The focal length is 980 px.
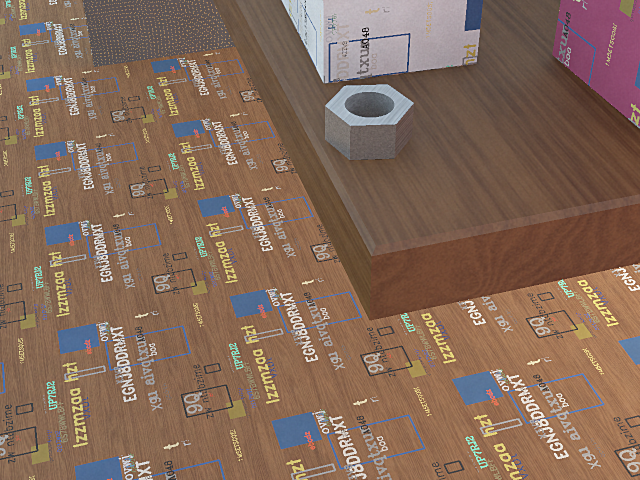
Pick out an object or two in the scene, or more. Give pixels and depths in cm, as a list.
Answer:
- nut (365, 131): 31.7 cm

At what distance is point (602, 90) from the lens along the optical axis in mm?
352

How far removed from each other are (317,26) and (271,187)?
59.95 inches

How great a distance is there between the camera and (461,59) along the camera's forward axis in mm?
371

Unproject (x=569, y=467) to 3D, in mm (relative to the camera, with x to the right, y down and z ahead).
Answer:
(345, 314, 1355)

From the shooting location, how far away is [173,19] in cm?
223.8

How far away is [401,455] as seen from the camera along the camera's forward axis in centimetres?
137.3

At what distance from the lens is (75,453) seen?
1.380 m

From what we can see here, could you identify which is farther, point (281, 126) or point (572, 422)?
point (572, 422)

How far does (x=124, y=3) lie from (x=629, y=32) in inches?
78.01

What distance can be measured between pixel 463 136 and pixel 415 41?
1.88 inches

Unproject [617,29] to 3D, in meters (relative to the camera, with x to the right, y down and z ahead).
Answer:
(0.102, -0.072, 0.336)

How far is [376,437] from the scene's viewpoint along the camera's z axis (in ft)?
4.587

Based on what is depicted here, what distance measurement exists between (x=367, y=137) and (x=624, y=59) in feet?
0.311

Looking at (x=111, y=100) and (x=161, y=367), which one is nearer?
(x=161, y=367)

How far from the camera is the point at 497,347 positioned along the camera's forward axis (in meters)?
1.537

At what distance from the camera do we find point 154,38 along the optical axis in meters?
2.252

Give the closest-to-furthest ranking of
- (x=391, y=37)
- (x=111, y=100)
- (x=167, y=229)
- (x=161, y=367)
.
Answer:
(x=391, y=37) < (x=161, y=367) < (x=167, y=229) < (x=111, y=100)
